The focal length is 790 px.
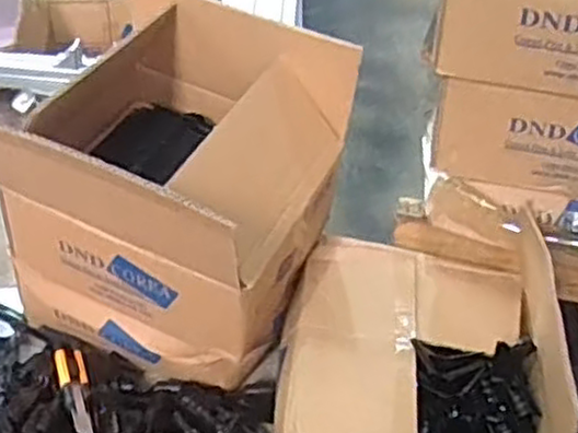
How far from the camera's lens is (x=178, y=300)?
2.828ft

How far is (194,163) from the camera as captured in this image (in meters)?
0.798

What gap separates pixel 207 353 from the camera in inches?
35.63

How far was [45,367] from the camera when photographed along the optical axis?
38.84 inches

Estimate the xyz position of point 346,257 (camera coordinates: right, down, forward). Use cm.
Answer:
(7.4, 5.3, 101.4)

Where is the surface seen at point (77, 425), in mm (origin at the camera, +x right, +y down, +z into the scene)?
(-229, 227, 868)

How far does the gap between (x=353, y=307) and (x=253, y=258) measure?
0.178m

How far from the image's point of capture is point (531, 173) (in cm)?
87.7

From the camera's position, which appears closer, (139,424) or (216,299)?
(216,299)

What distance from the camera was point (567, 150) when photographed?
0.848m

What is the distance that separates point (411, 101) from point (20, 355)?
844 millimetres

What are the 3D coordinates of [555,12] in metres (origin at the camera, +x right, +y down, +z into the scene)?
(0.254, -0.195, 0.744)

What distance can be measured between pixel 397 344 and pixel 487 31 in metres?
0.361

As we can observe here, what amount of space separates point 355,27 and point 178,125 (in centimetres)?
78.1

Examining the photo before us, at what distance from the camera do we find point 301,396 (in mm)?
845

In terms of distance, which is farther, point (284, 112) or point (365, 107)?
point (365, 107)

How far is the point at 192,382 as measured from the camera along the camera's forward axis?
0.964m

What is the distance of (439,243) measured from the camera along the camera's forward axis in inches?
41.57

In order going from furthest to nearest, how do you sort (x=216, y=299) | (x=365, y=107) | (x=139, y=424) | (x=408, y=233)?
1. (x=365, y=107)
2. (x=408, y=233)
3. (x=139, y=424)
4. (x=216, y=299)

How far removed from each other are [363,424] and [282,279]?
0.613 ft

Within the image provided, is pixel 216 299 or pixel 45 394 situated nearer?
pixel 216 299

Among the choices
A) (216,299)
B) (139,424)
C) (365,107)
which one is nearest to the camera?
(216,299)

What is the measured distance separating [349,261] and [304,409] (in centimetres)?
23.8
